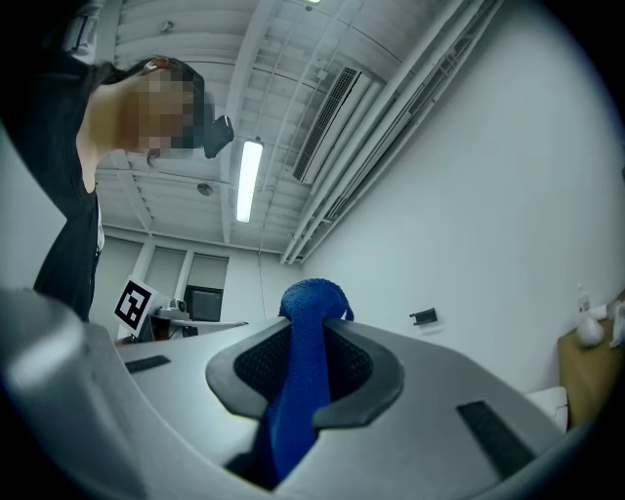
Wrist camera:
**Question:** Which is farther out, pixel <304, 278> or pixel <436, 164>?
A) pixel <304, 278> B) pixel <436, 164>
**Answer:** A)

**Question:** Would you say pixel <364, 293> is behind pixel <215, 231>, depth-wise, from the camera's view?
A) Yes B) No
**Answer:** B)

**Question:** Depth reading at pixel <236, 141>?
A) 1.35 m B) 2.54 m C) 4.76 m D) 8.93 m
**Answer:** A)

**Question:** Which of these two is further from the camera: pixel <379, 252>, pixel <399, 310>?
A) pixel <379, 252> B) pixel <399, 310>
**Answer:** A)

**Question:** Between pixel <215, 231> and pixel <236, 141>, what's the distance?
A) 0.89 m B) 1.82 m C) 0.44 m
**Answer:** B)

